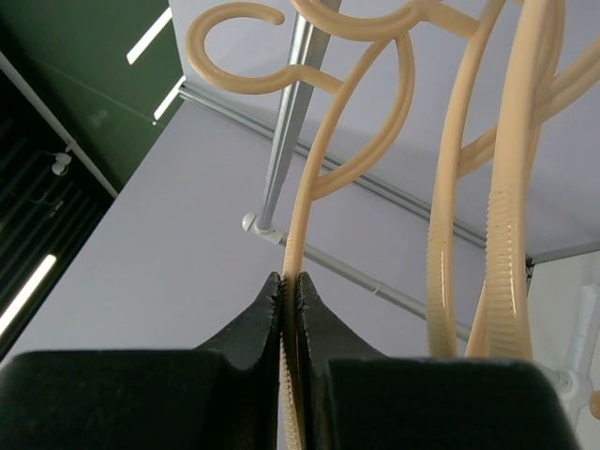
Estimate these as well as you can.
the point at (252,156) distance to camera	88 centimetres
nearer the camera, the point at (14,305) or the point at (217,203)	the point at (217,203)
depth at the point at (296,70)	17 centimetres
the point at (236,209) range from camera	84 centimetres
